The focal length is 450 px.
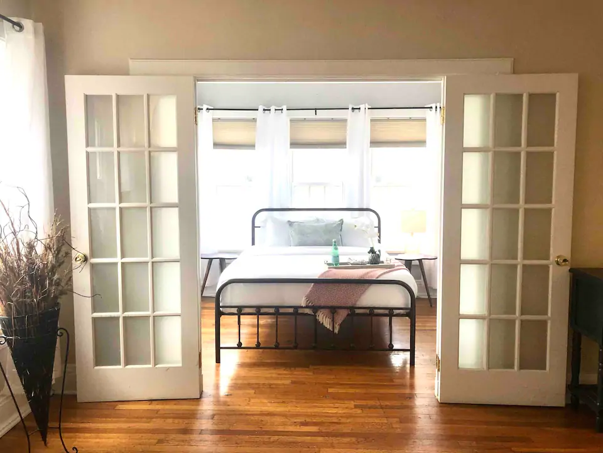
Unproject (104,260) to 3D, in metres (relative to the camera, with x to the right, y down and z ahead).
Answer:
(-1.22, 0.21, 2.79)

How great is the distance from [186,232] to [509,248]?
6.53 ft

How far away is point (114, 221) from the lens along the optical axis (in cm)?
279

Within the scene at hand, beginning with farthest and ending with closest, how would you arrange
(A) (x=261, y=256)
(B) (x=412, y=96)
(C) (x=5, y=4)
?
(B) (x=412, y=96) > (A) (x=261, y=256) > (C) (x=5, y=4)

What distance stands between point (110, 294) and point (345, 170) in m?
3.66

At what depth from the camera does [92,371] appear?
9.32ft

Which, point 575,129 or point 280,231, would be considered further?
point 280,231

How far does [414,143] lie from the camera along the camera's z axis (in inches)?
229

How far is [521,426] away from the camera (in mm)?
2580

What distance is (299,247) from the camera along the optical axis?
511 centimetres

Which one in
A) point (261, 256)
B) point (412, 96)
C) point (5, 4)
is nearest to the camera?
point (5, 4)

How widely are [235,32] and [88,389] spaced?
94.2 inches

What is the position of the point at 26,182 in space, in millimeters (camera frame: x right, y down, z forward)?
(-1592, -253, 2609)

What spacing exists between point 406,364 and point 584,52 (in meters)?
2.43

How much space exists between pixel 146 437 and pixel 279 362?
4.15 ft

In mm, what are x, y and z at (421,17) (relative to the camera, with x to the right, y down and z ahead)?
(717, -1240, 2684)

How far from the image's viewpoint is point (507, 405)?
2820mm

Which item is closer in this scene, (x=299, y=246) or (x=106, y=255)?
(x=106, y=255)

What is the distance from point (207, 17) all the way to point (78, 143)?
1.08 meters

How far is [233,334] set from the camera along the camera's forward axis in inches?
164

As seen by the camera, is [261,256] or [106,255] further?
[261,256]

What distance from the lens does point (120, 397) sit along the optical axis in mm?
2861

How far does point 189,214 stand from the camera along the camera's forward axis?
9.04ft
